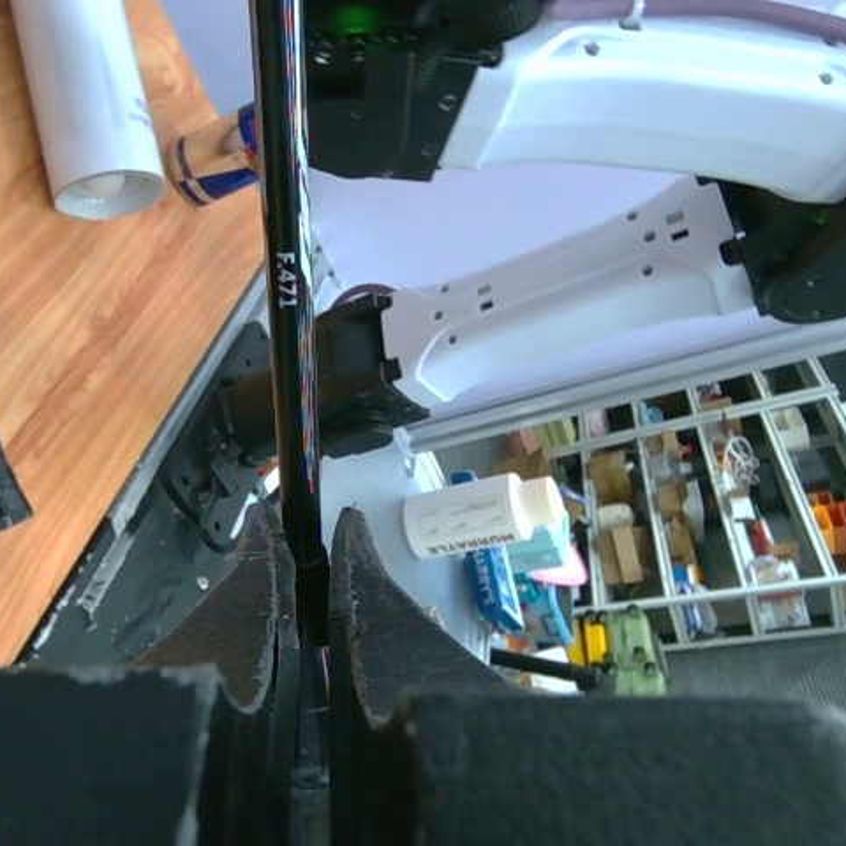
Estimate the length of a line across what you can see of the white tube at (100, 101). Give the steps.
Actual size ≈ 6.1 cm
Edges: (35, 115), (142, 92)
Size in pixels = sqrt((142 - 35)^2 + (115 - 92)^2) = 109 px
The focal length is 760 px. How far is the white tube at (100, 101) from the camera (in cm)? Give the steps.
Distance from the camera = focal length * actual size / size in pixels = 760 * 6.1 / 109 = 42.5 cm
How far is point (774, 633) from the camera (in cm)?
380.4
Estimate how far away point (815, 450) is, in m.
4.050
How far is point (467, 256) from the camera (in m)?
0.779
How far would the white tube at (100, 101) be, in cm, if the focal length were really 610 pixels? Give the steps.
Distance from the camera = focal length * actual size / size in pixels = 610 * 6.1 / 109 = 34.1 cm
